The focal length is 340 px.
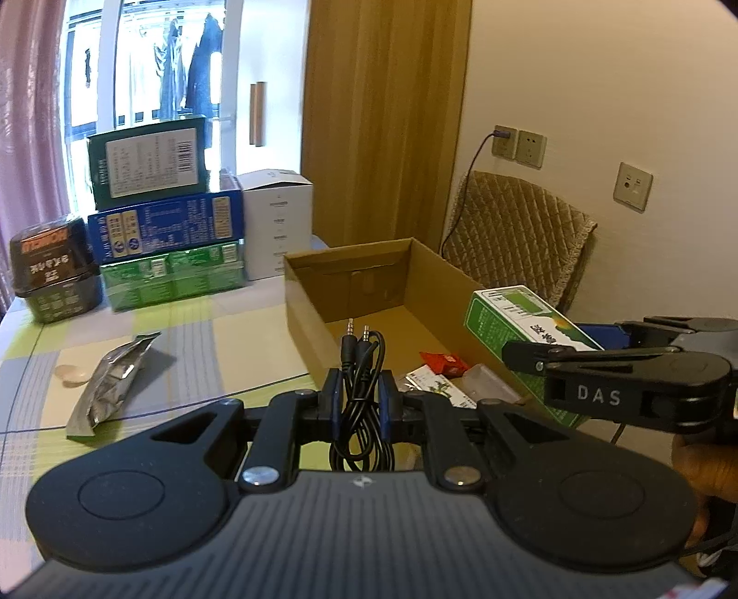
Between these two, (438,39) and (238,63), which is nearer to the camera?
(438,39)

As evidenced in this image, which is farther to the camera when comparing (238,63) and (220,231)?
(238,63)

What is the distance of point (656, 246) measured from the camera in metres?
0.531

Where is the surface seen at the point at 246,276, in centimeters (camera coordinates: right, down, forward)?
(-22.3, -3.4, 63.6)

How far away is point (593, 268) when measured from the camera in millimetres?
687

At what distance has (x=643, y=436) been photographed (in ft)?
1.891

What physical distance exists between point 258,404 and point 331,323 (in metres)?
0.190

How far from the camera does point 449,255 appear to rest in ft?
3.283

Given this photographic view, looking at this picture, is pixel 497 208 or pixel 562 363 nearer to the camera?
pixel 562 363

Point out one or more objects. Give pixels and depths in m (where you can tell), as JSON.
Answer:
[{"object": "checked tablecloth", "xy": [193, 350], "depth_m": 0.467}, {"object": "foil pouch", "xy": [108, 382], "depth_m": 0.334}, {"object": "coiled black audio cable", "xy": [362, 396]}, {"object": "cardboard box", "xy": [304, 295], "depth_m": 0.386}]

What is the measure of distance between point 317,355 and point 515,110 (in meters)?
0.815

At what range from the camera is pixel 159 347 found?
459 mm

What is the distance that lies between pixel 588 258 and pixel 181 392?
2.824 feet

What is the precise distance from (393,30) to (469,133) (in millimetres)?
388

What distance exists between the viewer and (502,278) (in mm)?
854

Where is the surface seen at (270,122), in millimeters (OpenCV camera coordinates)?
(-276, -511, 911)

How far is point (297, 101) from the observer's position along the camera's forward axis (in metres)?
0.712

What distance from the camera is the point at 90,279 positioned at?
18.84 inches
